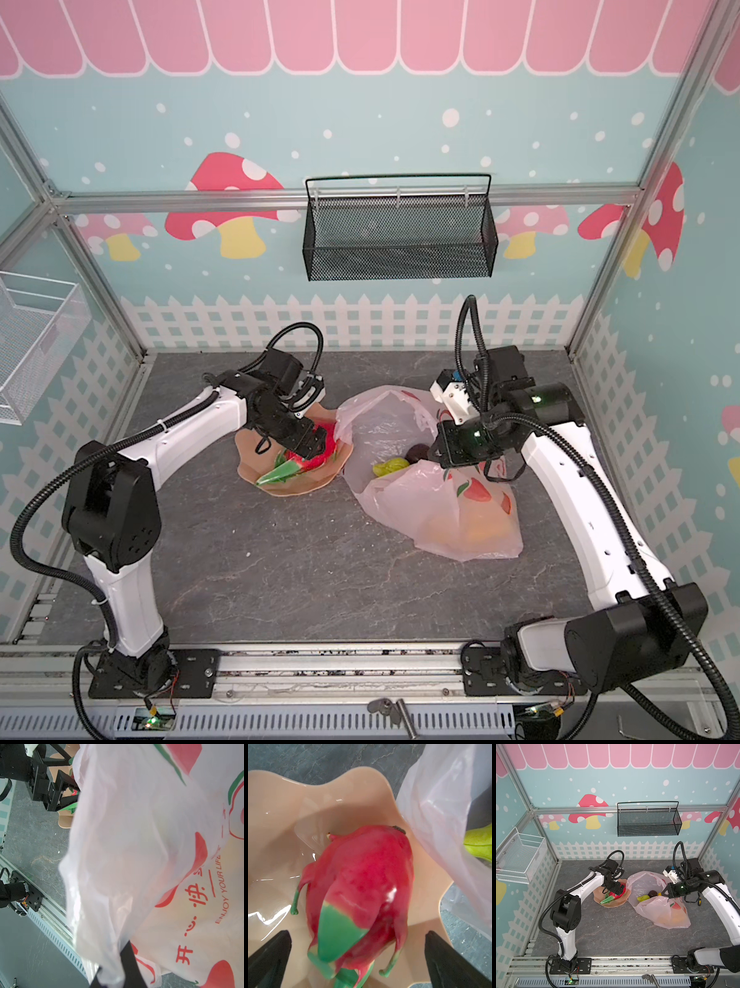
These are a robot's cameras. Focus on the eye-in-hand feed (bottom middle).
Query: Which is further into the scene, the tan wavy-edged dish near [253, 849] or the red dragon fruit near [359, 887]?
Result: It would be the tan wavy-edged dish.
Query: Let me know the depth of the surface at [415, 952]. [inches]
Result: About 6.2 in from the camera.
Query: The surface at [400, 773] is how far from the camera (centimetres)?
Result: Around 17.7 cm.
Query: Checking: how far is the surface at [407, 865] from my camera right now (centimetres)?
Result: I'd say 9.5 cm.
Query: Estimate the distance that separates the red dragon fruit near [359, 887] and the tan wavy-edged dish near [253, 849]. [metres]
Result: Roughly 0.123 m in a straight line.
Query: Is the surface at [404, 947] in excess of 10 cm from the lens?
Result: Yes
